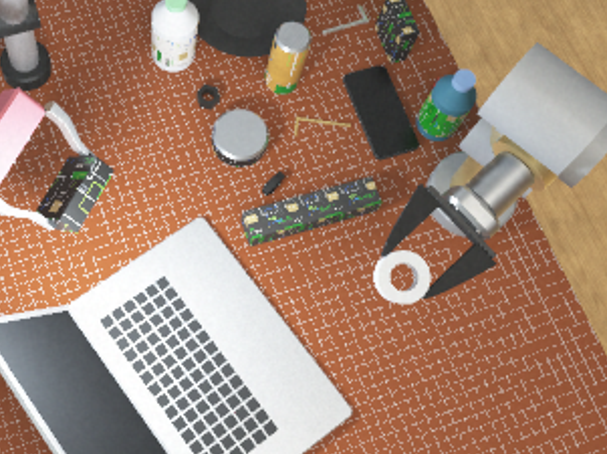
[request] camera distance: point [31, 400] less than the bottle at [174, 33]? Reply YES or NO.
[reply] YES.
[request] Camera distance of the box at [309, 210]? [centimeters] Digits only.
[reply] 135
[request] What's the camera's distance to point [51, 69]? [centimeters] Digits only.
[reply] 140
